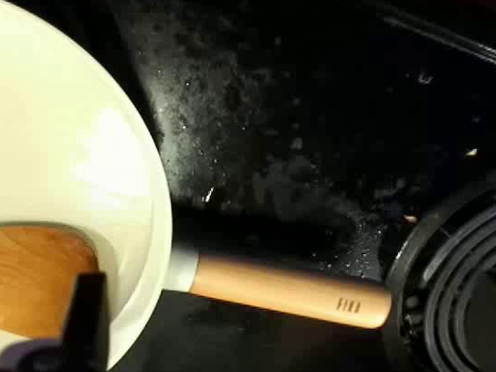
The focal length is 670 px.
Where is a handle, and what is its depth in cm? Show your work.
Position in the image: (349, 302)
Endpoints: (195, 271), (390, 309)
Size in the image = sqrt((390 - 195)^2 + (309 - 271)^2) = 199 px
Real size: about 13.7 cm
Distance from the camera = focal length * real size / size in the image = 670 * 13.7 / 199 = 46.1 cm
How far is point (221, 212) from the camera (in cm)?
47.8
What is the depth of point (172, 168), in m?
0.462
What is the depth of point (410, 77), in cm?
44.4
